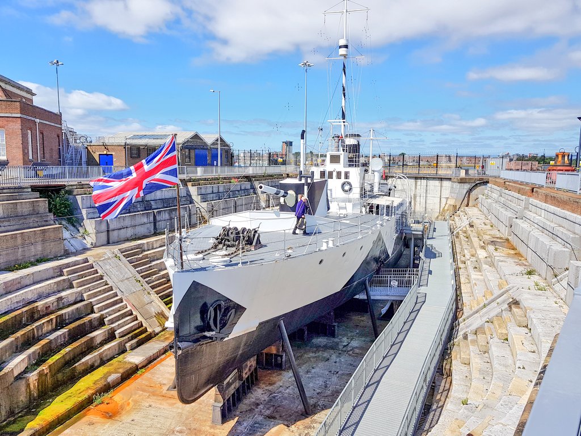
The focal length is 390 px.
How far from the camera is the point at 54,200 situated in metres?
17.2

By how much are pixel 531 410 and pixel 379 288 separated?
47.6 feet

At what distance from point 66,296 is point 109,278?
1.83m

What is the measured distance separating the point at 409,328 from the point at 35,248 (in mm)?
13171

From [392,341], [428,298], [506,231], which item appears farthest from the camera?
[506,231]

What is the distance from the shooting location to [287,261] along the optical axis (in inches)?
408

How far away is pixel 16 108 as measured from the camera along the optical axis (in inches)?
816

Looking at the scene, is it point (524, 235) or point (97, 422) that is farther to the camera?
point (524, 235)

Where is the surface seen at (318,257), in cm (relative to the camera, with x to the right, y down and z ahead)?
(81, 113, 1134)

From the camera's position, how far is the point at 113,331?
13.4 m

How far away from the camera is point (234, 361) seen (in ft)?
34.3

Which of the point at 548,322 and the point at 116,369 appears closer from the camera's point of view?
the point at 548,322

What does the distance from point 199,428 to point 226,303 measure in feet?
11.3

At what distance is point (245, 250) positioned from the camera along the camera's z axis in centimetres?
1047

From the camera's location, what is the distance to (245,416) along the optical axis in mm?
10641

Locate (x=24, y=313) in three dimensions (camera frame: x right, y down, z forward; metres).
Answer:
(-7.83, 2.81, 11.61)

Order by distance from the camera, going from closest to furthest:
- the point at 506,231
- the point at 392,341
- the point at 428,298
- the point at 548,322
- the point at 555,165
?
the point at 548,322 → the point at 392,341 → the point at 428,298 → the point at 506,231 → the point at 555,165

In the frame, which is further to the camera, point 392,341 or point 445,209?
point 445,209

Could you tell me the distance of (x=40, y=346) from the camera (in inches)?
439

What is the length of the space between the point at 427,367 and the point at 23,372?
404 inches

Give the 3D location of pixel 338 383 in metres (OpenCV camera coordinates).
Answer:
(1.50, 5.17, 12.35)

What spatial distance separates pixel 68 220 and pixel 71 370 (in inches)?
317

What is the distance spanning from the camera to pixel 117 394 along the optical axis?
1114cm
